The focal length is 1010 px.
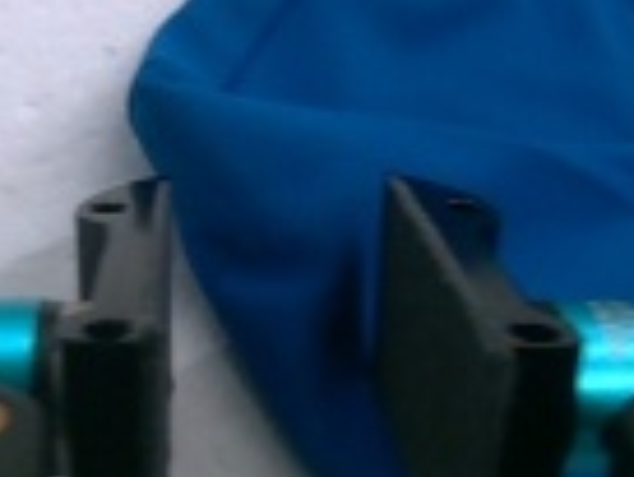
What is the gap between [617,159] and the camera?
5.21 inches

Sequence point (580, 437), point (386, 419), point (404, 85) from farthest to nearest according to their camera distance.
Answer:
point (404, 85) → point (386, 419) → point (580, 437)

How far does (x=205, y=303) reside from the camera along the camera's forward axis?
10.4cm

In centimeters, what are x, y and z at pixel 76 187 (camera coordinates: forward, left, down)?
(12.0, 2.9, -0.6)

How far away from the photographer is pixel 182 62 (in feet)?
0.423

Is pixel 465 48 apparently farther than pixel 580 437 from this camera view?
Yes

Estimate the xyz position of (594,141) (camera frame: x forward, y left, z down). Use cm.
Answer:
(13.7, -3.6, -1.3)

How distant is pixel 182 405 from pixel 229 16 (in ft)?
0.179

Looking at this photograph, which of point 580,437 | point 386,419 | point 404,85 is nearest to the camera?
point 580,437

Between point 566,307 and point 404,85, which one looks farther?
point 404,85

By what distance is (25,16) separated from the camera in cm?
13.0

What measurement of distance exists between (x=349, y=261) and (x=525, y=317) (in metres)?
0.029

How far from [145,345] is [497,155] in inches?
2.56

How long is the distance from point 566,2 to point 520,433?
0.097 m

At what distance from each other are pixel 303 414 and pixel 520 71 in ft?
0.221

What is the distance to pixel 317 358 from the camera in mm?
101

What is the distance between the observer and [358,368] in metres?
0.103

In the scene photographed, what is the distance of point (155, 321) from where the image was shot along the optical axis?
72mm

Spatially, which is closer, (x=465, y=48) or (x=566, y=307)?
(x=566, y=307)

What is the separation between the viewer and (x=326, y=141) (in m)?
0.111

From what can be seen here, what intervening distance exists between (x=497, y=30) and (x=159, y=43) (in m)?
0.051

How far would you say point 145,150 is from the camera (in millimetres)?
119

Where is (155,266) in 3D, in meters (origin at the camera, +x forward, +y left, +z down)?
(0.080, 0.013, 0.002)
